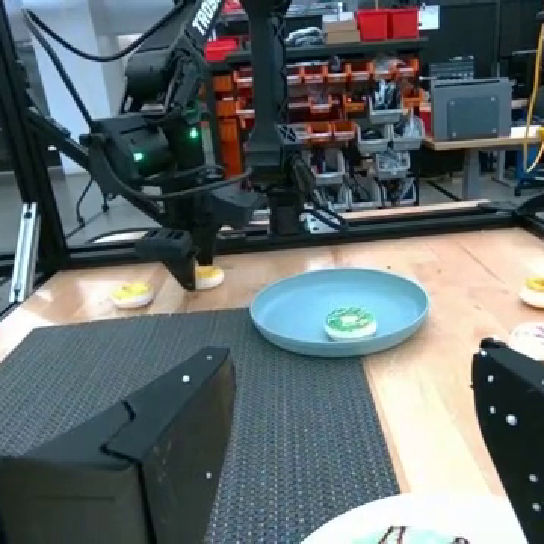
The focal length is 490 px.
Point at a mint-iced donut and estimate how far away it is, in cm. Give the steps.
Pixel: (349, 324)
Opposite edges: (325, 323), (375, 323)
Size in the image = 375 − 325 = 50 px
Actual size ≈ 4.8 cm
Depth = focal length × actual size / size in the image = 490 × 4.8 / 50 = 47.0 cm
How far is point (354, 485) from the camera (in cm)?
29.7
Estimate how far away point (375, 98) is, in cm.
234.1
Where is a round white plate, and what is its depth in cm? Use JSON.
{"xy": [460, 514], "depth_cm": 25.0}
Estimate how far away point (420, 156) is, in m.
2.572
